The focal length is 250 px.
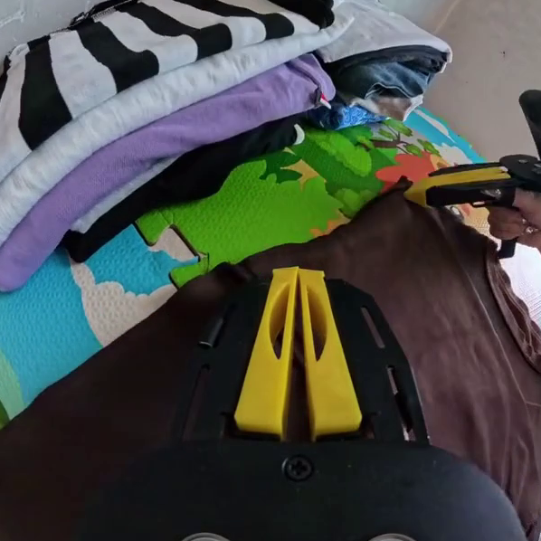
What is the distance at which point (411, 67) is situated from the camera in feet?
1.25

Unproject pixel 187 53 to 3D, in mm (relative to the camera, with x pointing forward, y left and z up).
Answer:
(179, 84, 198)

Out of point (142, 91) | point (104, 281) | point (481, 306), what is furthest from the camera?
point (481, 306)

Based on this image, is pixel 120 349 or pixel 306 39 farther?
pixel 306 39

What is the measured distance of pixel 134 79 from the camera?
16.6 centimetres

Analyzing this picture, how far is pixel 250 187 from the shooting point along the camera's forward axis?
316 mm

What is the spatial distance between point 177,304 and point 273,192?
0.18 metres

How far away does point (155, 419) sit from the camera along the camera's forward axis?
18.0 cm

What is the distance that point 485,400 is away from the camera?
0.22 meters

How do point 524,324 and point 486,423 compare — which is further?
point 524,324

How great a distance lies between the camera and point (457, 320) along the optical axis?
270 mm

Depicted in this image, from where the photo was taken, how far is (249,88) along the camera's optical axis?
250mm

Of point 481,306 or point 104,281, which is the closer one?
point 104,281

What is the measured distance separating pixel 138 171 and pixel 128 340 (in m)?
0.15

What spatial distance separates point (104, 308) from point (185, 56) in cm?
24.3

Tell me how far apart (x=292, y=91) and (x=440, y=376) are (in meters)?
0.38

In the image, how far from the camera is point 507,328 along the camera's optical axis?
0.965ft

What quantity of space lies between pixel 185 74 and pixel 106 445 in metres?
0.34

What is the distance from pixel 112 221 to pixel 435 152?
684 millimetres

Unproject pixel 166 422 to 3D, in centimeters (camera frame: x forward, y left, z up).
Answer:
(18.1, 8.9, -12.4)

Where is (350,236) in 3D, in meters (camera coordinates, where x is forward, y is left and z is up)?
(0.280, -0.092, 0.039)

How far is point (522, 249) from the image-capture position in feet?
1.37

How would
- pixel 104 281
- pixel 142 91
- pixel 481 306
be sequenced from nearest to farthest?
pixel 142 91
pixel 104 281
pixel 481 306
